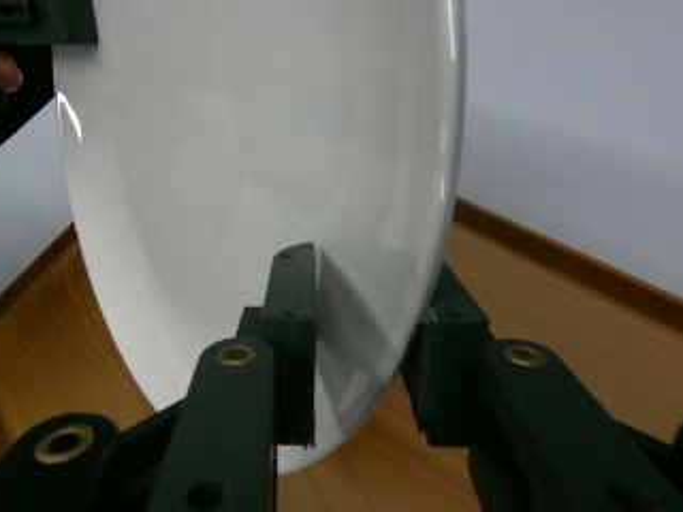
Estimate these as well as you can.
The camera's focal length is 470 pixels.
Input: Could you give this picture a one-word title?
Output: Grip
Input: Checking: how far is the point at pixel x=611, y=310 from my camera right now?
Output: 19.6 cm.
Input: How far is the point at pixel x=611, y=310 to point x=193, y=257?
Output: 17.0 cm.
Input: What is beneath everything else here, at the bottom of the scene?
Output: a brown wood-look surface
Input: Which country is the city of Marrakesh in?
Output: Morocco
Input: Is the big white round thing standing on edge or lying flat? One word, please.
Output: Upright
